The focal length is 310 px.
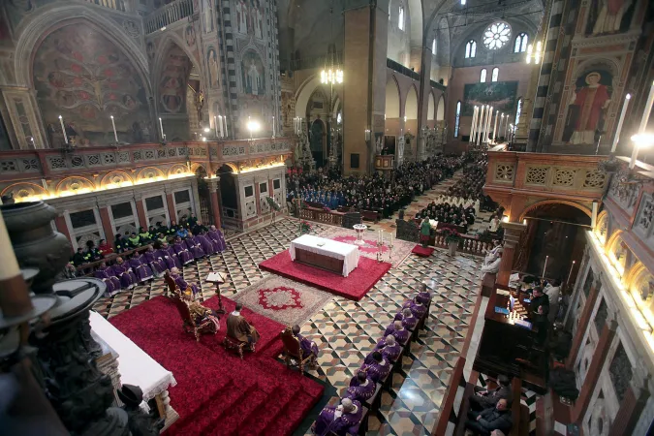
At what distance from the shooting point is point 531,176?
7.91m

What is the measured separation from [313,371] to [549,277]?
9.45 m

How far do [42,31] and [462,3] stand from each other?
1621 inches

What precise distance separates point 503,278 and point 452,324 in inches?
83.7

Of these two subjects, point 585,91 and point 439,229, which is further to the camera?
point 439,229

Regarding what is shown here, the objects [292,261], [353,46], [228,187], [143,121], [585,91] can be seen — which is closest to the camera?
[585,91]

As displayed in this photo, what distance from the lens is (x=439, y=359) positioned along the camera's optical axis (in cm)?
773

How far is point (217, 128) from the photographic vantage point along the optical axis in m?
15.2

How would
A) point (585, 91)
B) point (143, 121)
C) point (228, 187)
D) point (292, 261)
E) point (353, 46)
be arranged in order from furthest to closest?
point (353, 46) > point (143, 121) > point (228, 187) > point (292, 261) > point (585, 91)

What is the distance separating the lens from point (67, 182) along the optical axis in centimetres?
1120

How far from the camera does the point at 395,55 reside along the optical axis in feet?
100

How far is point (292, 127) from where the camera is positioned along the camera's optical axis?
31000mm

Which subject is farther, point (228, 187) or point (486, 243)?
point (228, 187)

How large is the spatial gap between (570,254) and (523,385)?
5.91 meters

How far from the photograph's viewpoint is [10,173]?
9633 millimetres

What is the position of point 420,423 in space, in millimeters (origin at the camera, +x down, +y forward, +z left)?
(4075, 6184, -1860)

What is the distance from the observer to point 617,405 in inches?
177

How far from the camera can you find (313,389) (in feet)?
22.2

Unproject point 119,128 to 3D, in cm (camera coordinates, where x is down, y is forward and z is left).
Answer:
(-541, 1884, 1251)

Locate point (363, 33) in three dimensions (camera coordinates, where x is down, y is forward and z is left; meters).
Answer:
(-13.99, 23.69, -2.79)

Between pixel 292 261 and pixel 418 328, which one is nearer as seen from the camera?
pixel 418 328

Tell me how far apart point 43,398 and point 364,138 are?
25.6 metres

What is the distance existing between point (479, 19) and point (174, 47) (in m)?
36.7
